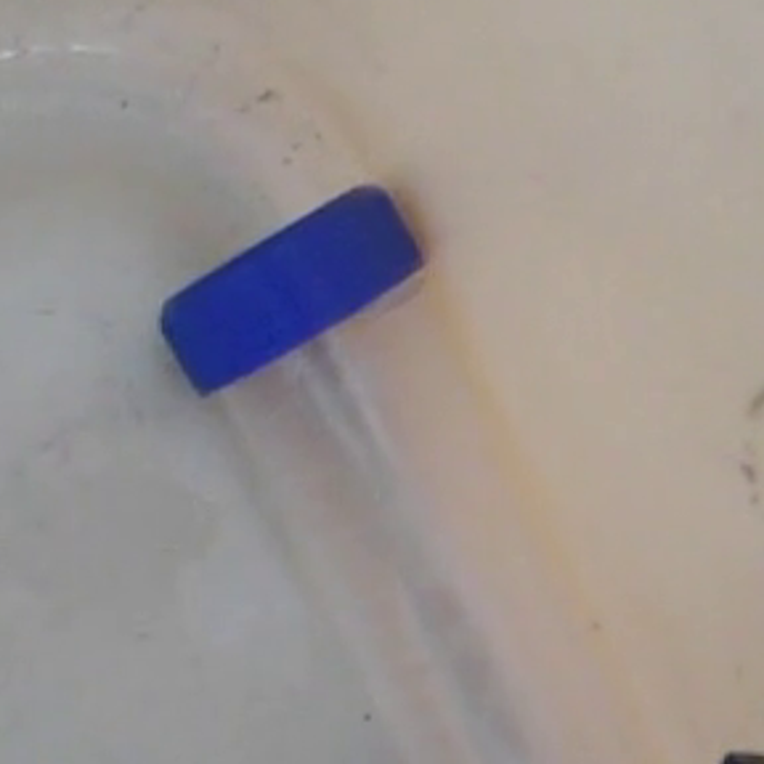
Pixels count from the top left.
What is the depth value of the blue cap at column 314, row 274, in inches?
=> 6.1 in
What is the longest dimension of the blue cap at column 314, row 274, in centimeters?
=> 3.3 cm
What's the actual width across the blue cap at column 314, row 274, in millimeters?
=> 13 mm
